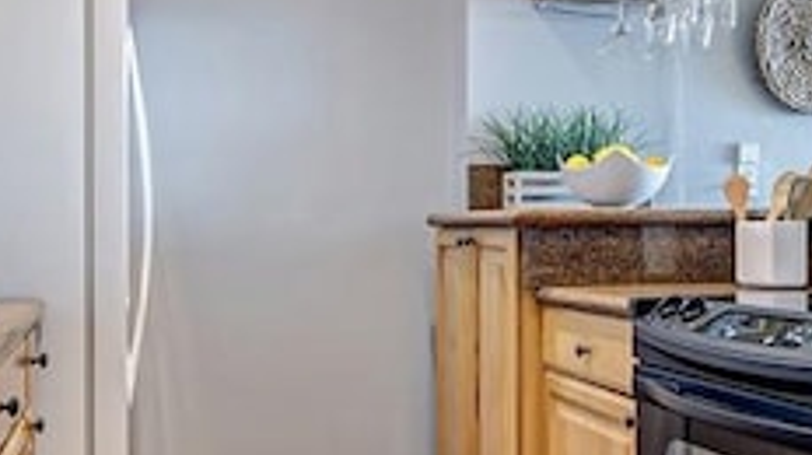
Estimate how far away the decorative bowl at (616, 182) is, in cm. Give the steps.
Edges: (562, 172), (668, 176)
Real size ≈ 31.1 cm
Size in the image = √((668 − 562)² + (176 − 172)²) = 106 px
Focal length ≈ 1030 px
Distance from the camera = focal length × real size ÷ size in the image = 1030 × 31.1 ÷ 106 = 302.2 cm
